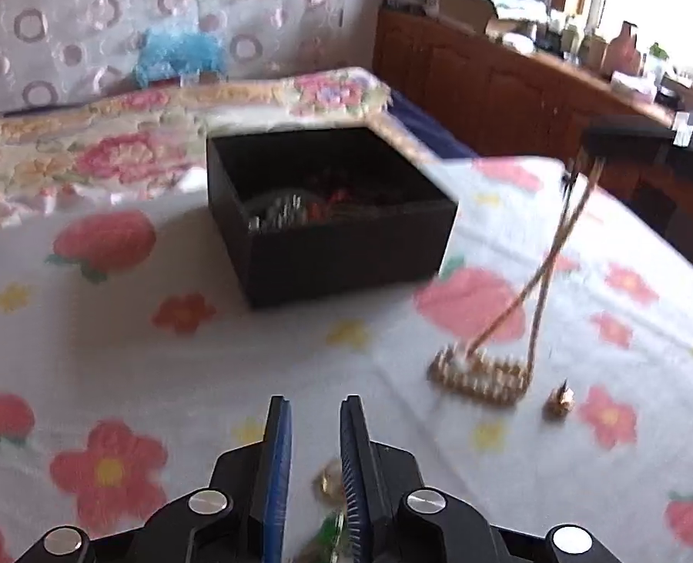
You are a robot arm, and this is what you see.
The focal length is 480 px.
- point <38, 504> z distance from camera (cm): 15.3
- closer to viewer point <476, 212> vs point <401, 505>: point <401, 505>
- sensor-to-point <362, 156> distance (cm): 36.0
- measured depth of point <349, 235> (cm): 25.4
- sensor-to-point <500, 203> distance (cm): 40.6
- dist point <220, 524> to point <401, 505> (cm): 3.0
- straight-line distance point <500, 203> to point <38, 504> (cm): 40.4
